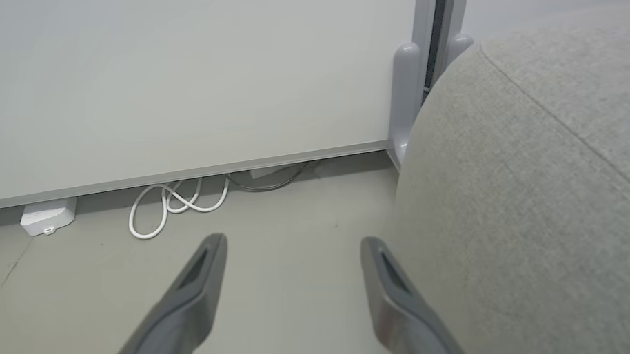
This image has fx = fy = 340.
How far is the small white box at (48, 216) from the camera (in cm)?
62.4
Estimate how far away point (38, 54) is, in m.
0.456
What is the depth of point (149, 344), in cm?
6.9
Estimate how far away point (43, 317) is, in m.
0.523
